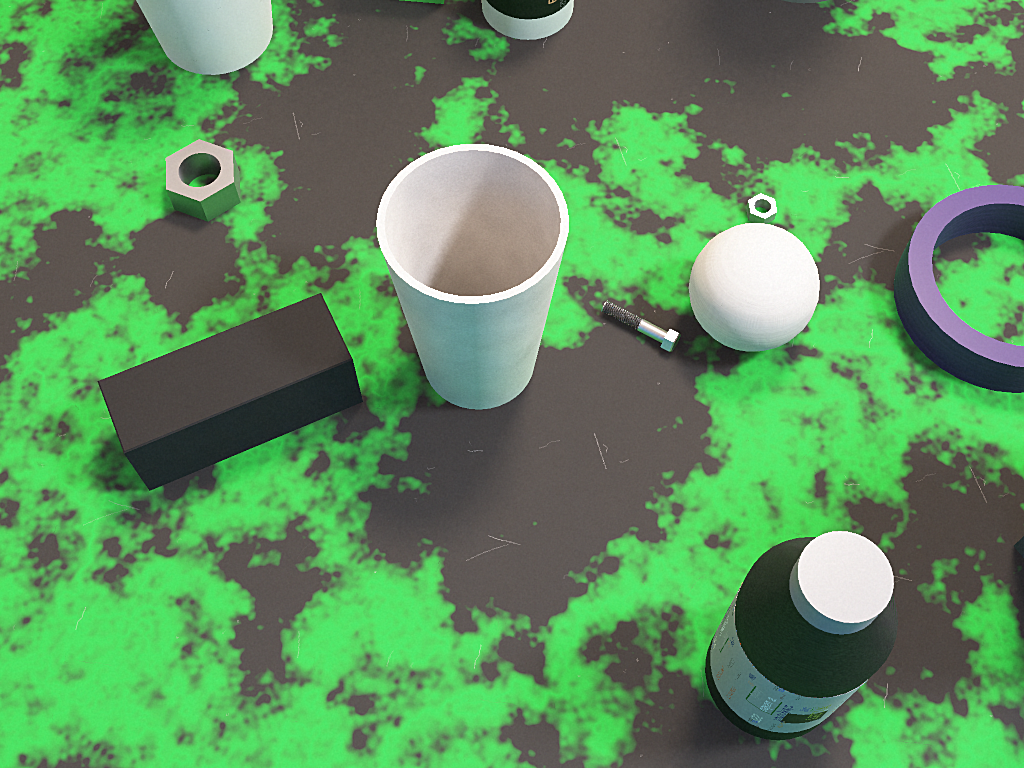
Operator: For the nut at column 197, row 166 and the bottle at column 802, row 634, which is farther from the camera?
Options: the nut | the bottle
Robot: the nut
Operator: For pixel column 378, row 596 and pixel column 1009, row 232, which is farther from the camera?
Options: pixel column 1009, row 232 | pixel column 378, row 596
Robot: pixel column 1009, row 232
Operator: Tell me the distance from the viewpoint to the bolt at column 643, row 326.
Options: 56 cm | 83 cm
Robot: 56 cm
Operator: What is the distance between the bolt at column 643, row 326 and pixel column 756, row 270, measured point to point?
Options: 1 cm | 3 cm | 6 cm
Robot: 6 cm
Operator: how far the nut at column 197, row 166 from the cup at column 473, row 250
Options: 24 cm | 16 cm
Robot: 16 cm
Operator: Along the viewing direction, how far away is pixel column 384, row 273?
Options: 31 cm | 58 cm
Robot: 58 cm
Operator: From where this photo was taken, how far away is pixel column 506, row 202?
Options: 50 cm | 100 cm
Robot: 50 cm
